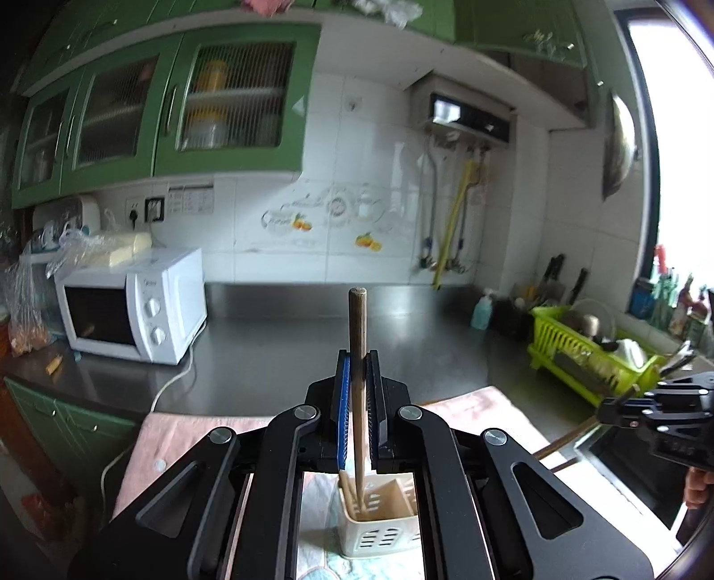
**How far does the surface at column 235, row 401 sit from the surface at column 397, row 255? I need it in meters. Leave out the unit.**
0.762

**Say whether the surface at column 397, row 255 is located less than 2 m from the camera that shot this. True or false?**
True.

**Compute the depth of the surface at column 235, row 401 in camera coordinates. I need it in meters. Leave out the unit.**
0.507

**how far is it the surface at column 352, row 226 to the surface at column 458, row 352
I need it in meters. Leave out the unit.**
0.559

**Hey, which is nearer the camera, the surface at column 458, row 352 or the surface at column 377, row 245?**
surface at column 458, row 352

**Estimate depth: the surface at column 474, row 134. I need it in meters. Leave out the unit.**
0.765

